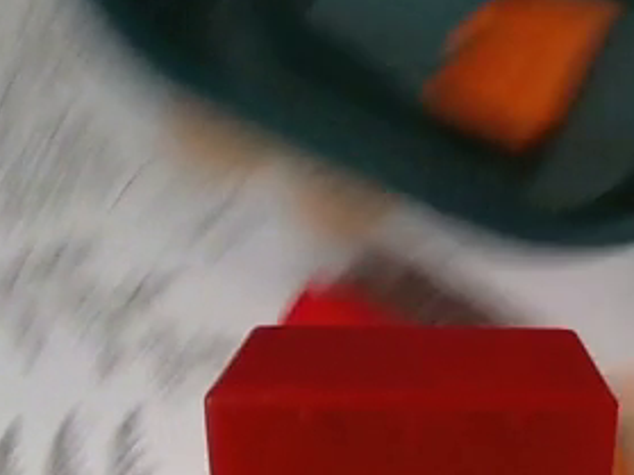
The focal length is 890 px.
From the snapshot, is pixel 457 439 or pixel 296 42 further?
pixel 296 42

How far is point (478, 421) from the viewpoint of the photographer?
0.065 meters

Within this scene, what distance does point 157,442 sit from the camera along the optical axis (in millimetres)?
255

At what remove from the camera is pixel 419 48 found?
25.1 cm

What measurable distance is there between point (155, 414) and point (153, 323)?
0.026m

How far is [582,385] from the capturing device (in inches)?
2.67

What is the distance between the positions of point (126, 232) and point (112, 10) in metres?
0.078

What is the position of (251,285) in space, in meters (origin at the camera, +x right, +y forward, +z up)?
(-0.018, 0.255, -0.014)

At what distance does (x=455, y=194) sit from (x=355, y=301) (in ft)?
0.158

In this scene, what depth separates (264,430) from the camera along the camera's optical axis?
0.065 meters

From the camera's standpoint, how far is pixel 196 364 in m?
0.255

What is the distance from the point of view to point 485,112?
0.218 metres

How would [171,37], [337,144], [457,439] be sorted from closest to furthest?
[457,439], [337,144], [171,37]

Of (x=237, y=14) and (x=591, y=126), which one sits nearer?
(x=591, y=126)

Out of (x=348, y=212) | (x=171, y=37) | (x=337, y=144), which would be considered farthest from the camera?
(x=348, y=212)

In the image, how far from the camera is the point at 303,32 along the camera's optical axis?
0.848 feet

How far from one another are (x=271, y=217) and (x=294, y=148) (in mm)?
68

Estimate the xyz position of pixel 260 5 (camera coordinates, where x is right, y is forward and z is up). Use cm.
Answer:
(-1.6, 26.2, 6.5)

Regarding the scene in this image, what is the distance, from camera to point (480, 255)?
24.3 centimetres

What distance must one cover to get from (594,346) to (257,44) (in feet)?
0.415

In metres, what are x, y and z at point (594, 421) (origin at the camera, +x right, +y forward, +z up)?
(0.021, 0.065, -0.014)

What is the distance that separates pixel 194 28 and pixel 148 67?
0.057 m

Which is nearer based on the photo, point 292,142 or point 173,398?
point 292,142
